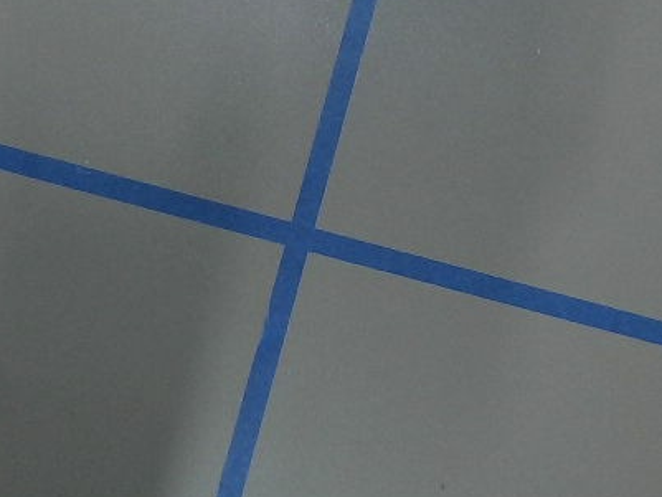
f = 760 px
[request] What is the distance between the camera and the spot at pixel (25, 293)? A rough figure will do. Reply in plain English.
[reply] I'd estimate 0.31m.
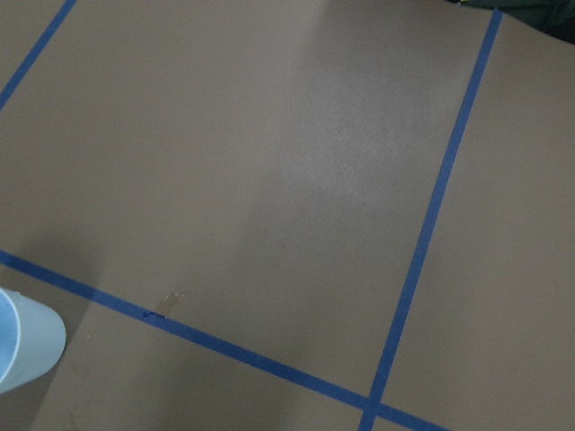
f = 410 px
[request] What is the distance between the camera and the spot at pixel (251, 184)? A rough figure will do. Reply in plain English.
[reply] I'd estimate 0.37m.
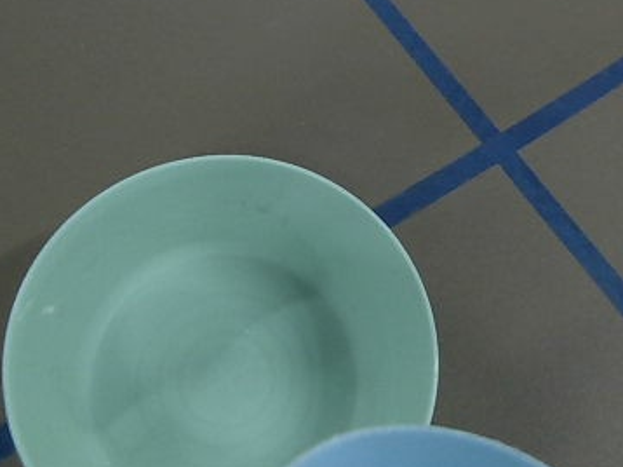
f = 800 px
[request] What is the distance between the camera and the spot at pixel (53, 281)? A rough figure will do. Reply in plain English.
[reply] I'd estimate 0.24m.
